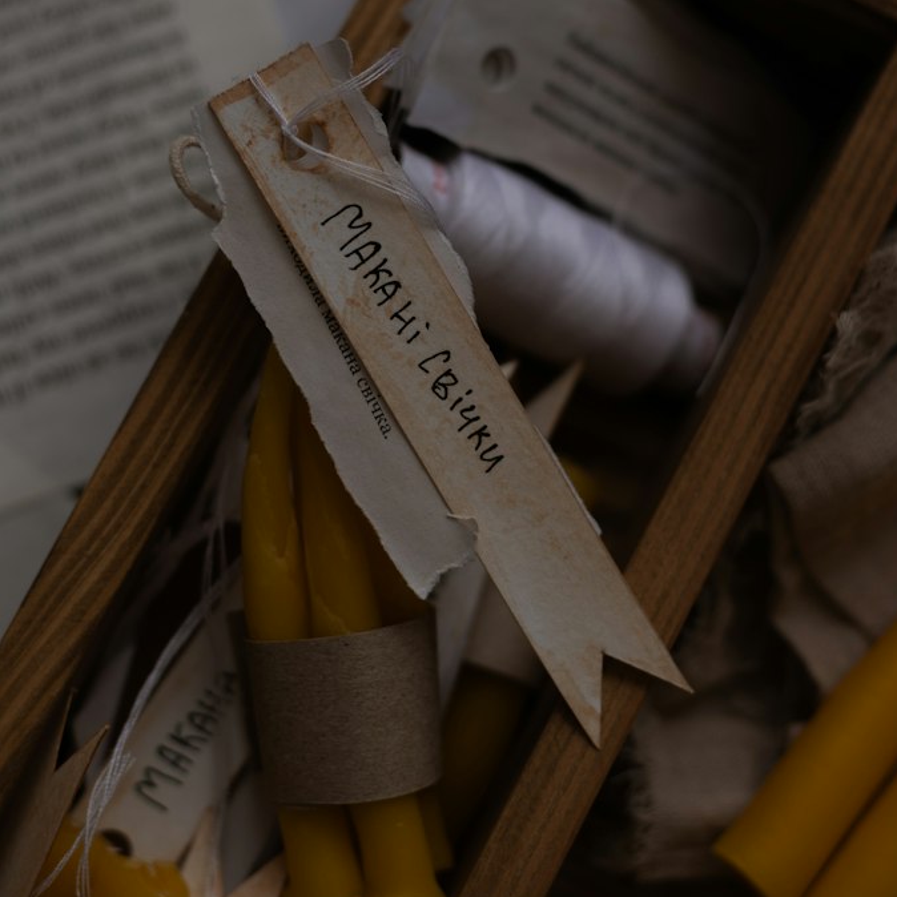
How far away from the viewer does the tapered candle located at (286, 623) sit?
Approximately 0.386 m.
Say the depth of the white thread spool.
Approximately 0.418 m.
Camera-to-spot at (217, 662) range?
Approximately 0.416 m.
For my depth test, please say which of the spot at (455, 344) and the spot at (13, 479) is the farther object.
The spot at (13, 479).
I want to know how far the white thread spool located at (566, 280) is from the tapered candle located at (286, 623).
Approximately 0.087 m.
